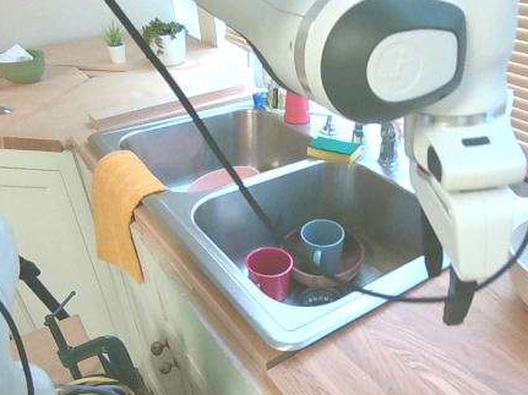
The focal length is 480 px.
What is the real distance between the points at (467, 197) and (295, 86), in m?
0.164
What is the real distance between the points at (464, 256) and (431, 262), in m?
0.173
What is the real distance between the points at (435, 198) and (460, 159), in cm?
9.0
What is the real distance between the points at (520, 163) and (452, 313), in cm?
17.7
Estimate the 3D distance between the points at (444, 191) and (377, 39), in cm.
13.5
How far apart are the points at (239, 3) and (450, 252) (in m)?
0.269
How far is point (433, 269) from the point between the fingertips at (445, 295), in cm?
4.1
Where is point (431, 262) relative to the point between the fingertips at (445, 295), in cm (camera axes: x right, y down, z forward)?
-0.8, -3.5, 2.5
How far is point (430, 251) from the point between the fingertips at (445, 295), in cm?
5.2
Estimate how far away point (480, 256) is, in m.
0.383
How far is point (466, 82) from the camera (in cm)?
36.6
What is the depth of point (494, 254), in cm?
38.3
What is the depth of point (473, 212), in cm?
37.0
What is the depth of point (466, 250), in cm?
38.1
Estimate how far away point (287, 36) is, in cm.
37.7
